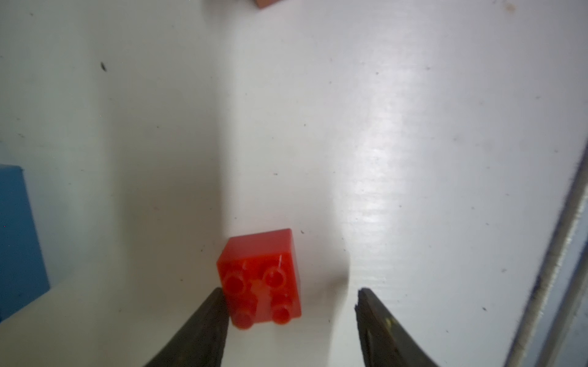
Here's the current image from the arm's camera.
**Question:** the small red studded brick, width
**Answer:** Roughly 3.1 cm.

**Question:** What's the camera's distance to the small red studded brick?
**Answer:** Roughly 8.4 cm.

